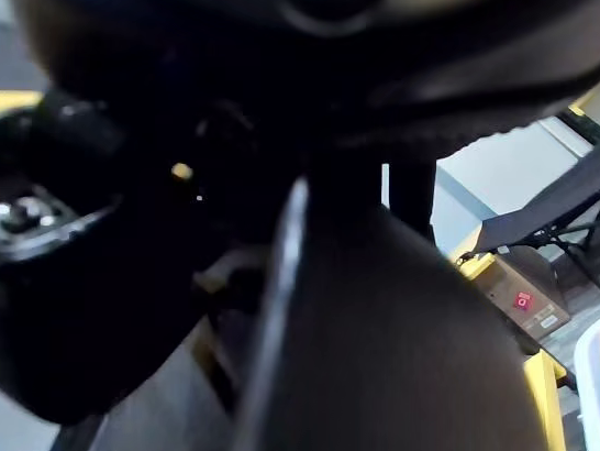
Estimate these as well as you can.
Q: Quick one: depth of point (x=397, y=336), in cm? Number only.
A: 6.0
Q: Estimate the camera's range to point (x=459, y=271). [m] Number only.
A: 0.086
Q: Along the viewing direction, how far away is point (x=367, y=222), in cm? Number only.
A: 6.7
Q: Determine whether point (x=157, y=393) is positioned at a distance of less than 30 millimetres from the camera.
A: no
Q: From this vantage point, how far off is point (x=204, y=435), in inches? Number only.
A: 2.1
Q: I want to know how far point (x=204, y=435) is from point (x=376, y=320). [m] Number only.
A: 0.034
